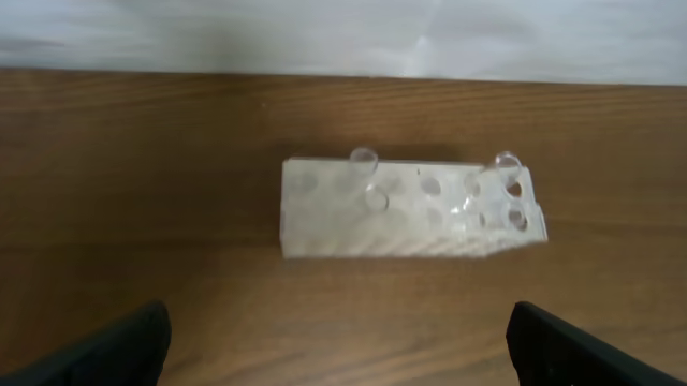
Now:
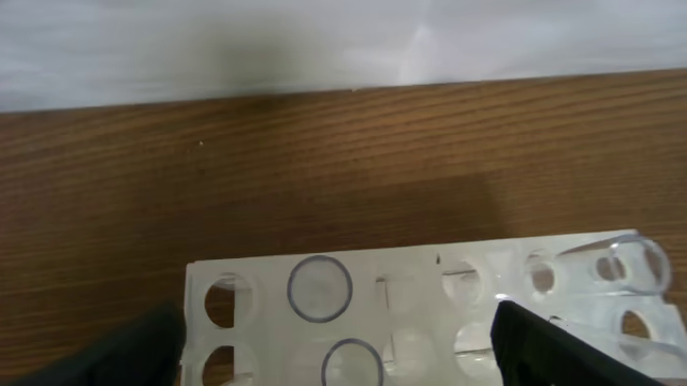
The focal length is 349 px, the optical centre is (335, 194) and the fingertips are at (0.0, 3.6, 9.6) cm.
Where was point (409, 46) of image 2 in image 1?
[412, 50]
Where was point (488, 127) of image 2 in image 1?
[463, 112]
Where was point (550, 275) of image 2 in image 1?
[478, 187]
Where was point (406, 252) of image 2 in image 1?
[402, 166]
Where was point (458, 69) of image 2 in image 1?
[446, 69]
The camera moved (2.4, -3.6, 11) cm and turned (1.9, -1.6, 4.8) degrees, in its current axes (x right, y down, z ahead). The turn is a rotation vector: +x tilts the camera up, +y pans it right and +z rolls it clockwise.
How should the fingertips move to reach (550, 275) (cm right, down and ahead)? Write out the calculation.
Same point in image 1: (478, 187)
Lens distortion: small
Without the rotation = (478, 187) rotated by (-1.9, 1.6, -4.8) degrees = (489, 186)
Shift in y = 186 - 275 = -89 px
Pixels from centre = 186 - 194 = -8 px
Depth = (focal length * move down - pixels from centre * move ahead) / shift = (349 * (-3.6) - (-8) * 11) / (-89) = (-1256.4 - (-88)) / (-89) = -1168.4 / (-89) = 13.1 cm
Right of the camera = (x - centre x) * depth / focal length = (550 - 335) * 13.1 / 349 = 8.1 cm
Down from the camera = (y - centre y) * depth / focal length = (275 - 194) * 13.1 / 349 = 3.0 cm
Offset = (right, down, depth) - fingertips = (8.1, 3.0, 13.1) - (0.0, 3.6, 9.6) = (8.1, -0.6, 3.5) cm
Between the fingers? no
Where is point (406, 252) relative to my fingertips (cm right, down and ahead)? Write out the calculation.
Same point in image 1: (402, 166)
Lens distortion: small
Without the rotation = (402, 166) rotated by (-1.9, 1.6, -4.8) degrees = (410, 172)
Shift in y = 172 - 252 = -80 px
Pixels from centre = 172 - 194 = -22 px
Depth = (focal length * move down - pixels from centre * move ahead) / shift = (349 * (-3.6) - (-22) * 11) / (-80) = (-1256.4 - (-242)) / (-80) = -1014.4 / (-80) = 12.7 cm
Right of the camera = (x - centre x) * depth / focal length = (406 - 335) * 12.7 / 349 = 2.6 cm
Down from the camera = (y - centre y) * depth / focal length = (252 - 194) * 12.7 / 349 = 2.1 cm
Offset = (right, down, depth) - fingertips = (2.6, 2.1, 12.7) - (0.0, 3.6, 9.6) = (2.6, -1.5, 3.1) cm
Between the fingers? no
